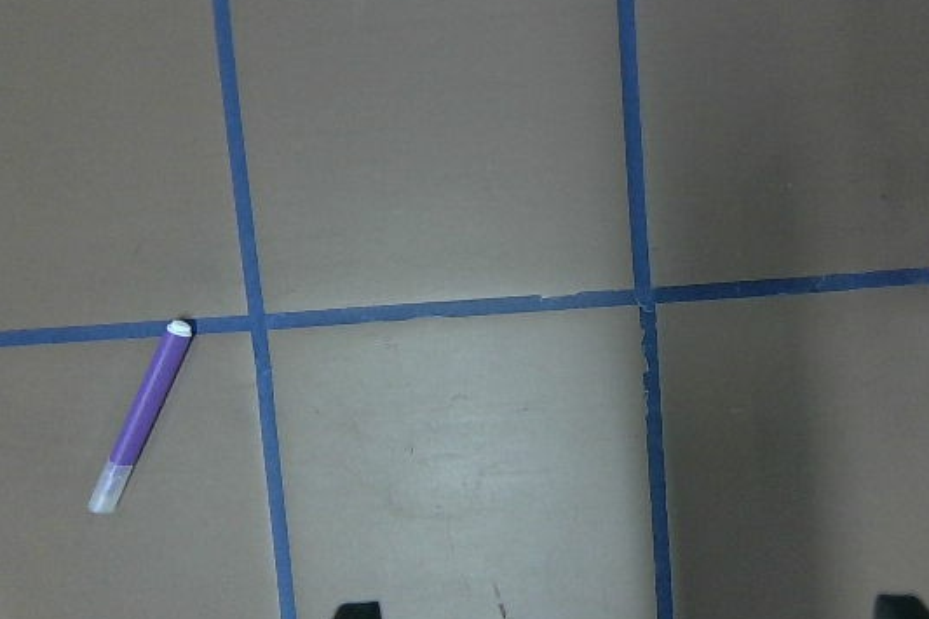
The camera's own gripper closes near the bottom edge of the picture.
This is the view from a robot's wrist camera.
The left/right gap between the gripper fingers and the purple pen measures 261 millimetres to the left.
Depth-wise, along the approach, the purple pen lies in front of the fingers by 333 millimetres.
